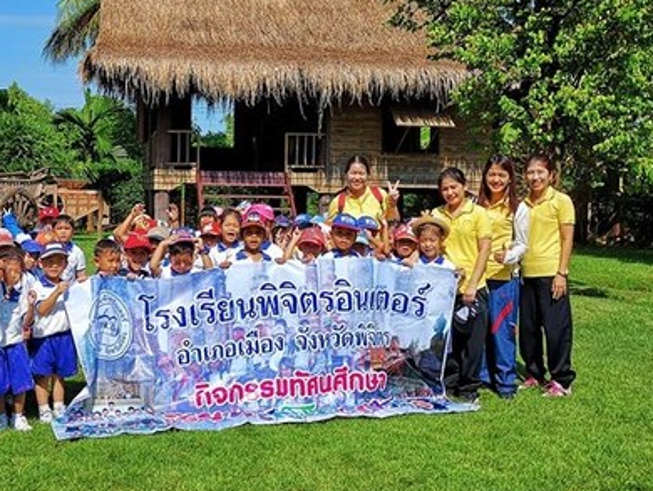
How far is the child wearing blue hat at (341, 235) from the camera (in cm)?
614.1
